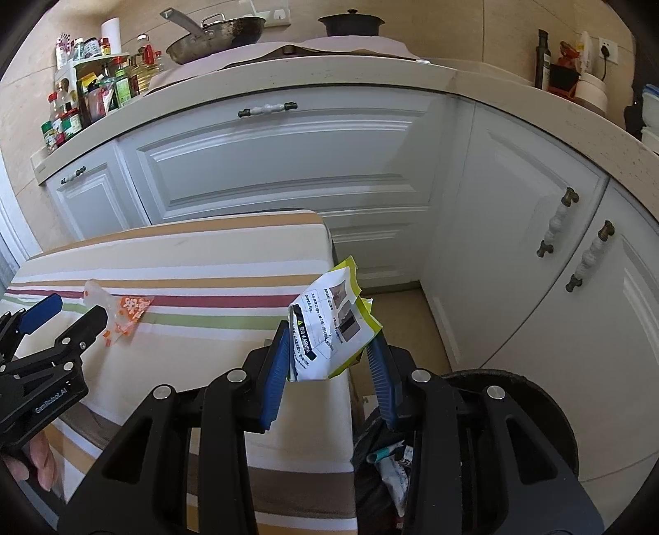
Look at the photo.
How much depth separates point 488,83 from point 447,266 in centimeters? 34.8
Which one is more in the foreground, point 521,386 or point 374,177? point 521,386
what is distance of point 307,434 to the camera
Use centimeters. 11.7
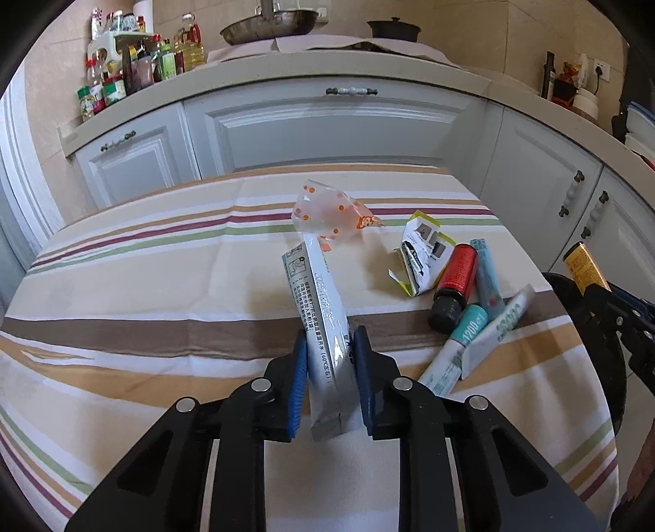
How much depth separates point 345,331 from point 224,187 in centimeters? 17.0
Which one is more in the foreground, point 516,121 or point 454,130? point 516,121
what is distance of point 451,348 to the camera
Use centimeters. 12.6
